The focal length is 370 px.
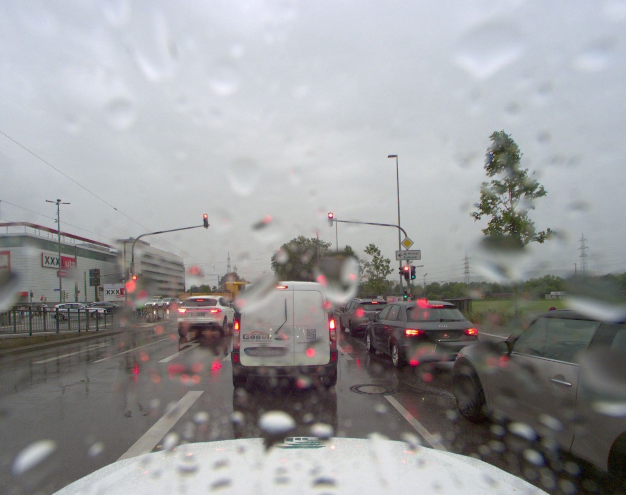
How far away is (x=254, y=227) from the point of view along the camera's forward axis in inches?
234

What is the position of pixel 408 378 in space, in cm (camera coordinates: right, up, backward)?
(185, -251, -714)

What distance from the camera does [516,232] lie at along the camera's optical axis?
667 inches

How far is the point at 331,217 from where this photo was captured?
2350 centimetres

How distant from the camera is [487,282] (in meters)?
22.3

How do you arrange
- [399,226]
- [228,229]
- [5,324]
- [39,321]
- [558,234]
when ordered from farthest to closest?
[399,226]
[558,234]
[39,321]
[5,324]
[228,229]

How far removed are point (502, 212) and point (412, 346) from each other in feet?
43.7

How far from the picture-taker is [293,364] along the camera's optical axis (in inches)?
222

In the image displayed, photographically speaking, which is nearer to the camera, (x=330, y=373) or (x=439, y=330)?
(x=330, y=373)

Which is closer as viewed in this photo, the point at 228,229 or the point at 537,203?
the point at 228,229

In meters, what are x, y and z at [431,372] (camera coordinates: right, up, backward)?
(2.28, -2.38, -7.12)

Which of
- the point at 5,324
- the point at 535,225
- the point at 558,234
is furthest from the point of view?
the point at 535,225

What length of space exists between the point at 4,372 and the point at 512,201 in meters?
20.1

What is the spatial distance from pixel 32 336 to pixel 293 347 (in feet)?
34.1

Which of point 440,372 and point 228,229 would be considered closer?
point 228,229

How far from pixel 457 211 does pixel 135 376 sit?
2161cm

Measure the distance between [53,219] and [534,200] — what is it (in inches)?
1963

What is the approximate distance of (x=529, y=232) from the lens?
16.4m

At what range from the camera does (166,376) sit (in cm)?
1319

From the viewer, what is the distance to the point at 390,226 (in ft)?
78.1

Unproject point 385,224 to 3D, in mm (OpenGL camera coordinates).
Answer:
(4420, 1301, -23928)

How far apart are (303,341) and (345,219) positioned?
61.5 ft

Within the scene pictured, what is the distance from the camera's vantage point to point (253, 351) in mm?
5722
